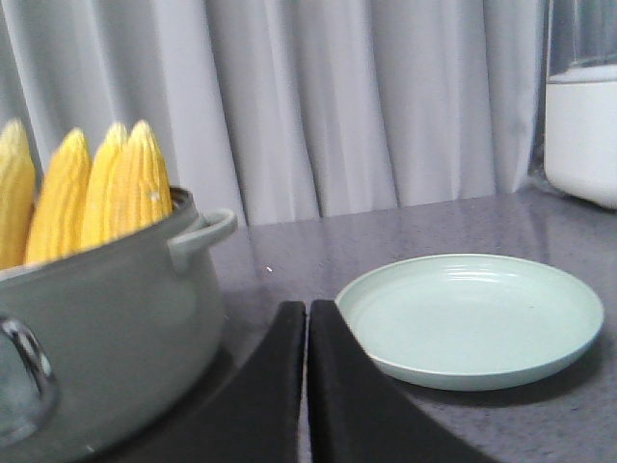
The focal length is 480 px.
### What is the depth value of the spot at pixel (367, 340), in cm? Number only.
38.5

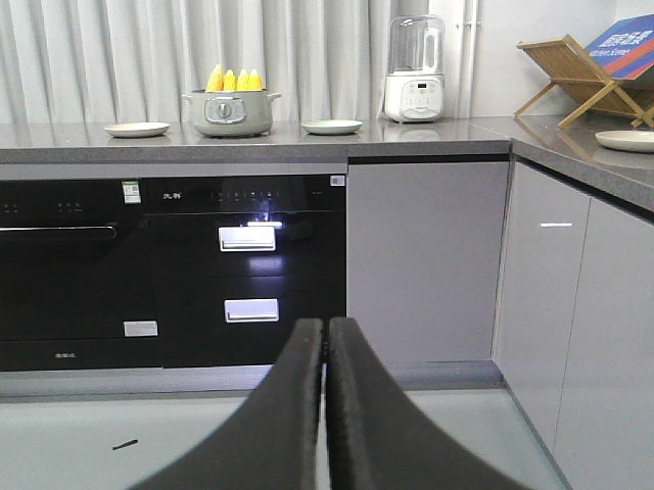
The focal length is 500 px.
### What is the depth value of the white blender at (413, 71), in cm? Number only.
179.6

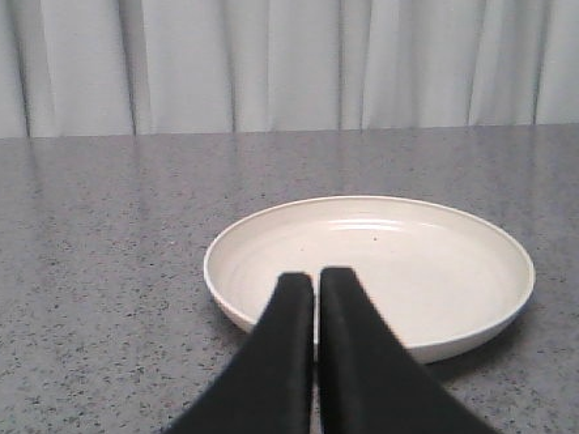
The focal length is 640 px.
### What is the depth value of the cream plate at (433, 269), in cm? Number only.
42.6

